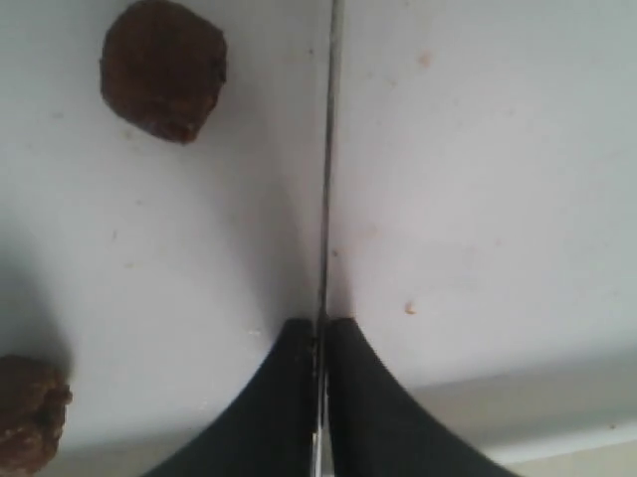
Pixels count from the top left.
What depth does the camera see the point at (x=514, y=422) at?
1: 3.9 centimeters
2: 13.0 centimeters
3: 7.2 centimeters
2
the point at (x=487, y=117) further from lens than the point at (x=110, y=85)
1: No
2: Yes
2
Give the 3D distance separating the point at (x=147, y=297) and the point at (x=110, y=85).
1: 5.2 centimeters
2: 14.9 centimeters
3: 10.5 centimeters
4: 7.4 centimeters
1
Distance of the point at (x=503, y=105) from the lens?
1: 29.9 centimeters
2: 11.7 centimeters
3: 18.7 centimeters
2
